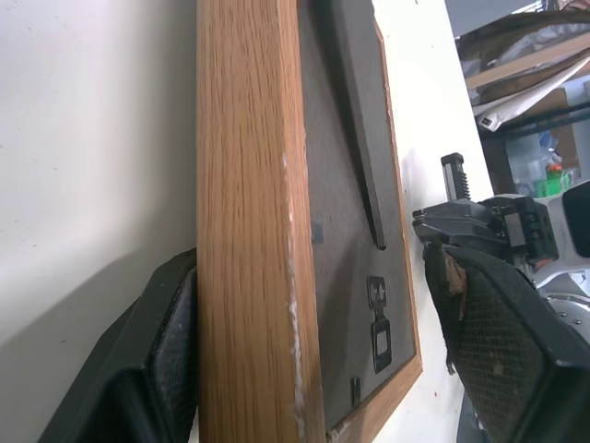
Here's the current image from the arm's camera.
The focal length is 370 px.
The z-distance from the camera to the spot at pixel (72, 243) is 3.0 in.
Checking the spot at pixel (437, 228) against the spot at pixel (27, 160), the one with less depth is the spot at pixel (27, 160).
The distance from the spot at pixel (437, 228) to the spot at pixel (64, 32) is 6.5 in.
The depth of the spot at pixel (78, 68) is 3.2 in.
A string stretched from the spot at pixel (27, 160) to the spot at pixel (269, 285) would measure 2.1 in.
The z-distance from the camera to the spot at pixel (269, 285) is 2.7 in.
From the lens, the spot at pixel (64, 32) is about 3.2 in away.
